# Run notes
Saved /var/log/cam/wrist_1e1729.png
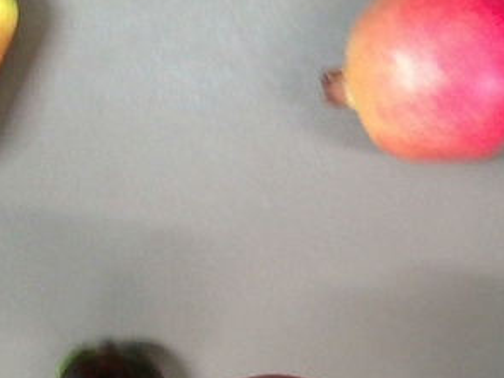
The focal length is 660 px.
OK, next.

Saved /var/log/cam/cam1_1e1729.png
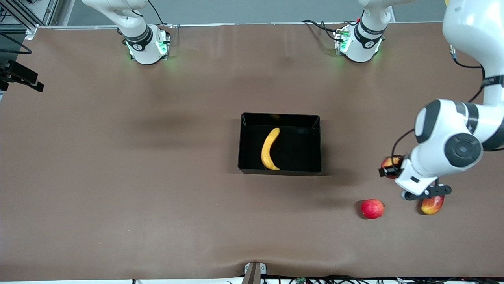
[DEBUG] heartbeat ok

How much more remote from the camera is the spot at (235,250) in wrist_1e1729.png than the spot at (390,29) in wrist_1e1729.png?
91 mm
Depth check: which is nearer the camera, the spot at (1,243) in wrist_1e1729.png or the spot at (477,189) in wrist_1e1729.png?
The spot at (477,189) in wrist_1e1729.png
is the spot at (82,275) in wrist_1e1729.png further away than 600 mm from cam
No
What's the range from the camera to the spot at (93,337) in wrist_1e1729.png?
368 mm
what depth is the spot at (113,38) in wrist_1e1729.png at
341 mm
